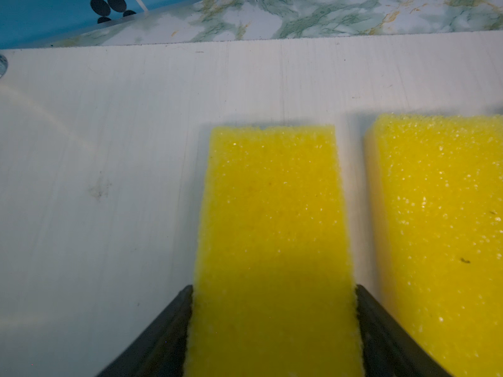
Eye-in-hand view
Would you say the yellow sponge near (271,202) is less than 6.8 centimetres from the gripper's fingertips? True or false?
true
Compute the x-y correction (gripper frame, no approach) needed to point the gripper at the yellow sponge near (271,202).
right 0.1 centimetres and up 3.3 centimetres
